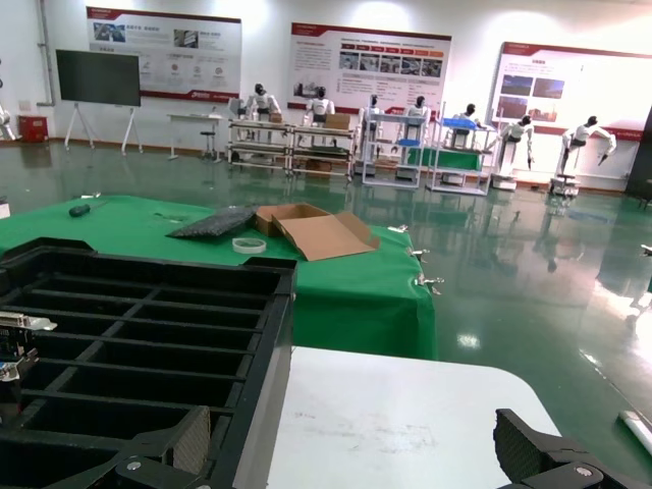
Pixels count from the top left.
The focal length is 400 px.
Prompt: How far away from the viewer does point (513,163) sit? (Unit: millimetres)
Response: approximately 6749 mm

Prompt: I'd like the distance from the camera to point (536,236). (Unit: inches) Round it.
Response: approximately 186 in

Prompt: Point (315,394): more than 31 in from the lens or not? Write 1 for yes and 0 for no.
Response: 0

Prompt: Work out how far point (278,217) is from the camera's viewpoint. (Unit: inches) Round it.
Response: approximately 55 in

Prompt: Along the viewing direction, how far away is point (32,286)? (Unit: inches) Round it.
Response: approximately 18 in

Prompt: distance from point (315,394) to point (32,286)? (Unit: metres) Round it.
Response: approximately 0.36 m

